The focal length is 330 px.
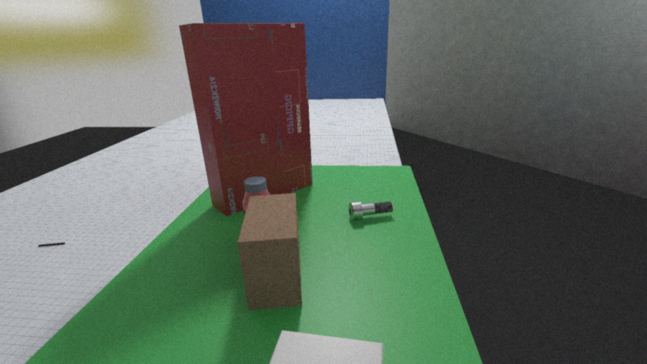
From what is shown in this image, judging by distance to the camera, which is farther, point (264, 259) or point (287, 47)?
point (287, 47)

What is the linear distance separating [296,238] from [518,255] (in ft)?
6.58

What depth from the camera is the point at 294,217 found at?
15.08 inches

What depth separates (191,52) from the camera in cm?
49.3

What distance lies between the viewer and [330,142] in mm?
980

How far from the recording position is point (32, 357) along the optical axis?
0.33 m

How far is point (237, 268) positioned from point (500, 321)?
1.48 m

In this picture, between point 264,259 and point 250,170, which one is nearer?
point 264,259

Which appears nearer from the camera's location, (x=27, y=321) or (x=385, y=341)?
(x=385, y=341)

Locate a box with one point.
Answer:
(271,252)

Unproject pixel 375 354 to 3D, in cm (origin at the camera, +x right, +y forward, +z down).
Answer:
(4.1, 25.8, 13.4)

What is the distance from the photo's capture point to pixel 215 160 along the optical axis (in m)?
0.55

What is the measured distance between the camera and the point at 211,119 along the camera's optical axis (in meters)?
0.52

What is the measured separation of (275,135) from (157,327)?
35.5 cm

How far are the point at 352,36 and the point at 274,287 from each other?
4.746ft

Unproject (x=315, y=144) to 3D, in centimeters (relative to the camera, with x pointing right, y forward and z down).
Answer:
(-2.4, 97.1, -11.1)

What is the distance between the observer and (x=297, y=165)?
65.5 centimetres

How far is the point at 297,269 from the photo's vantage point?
35.9cm

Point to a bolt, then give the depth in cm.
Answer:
[368,209], 54.7 cm
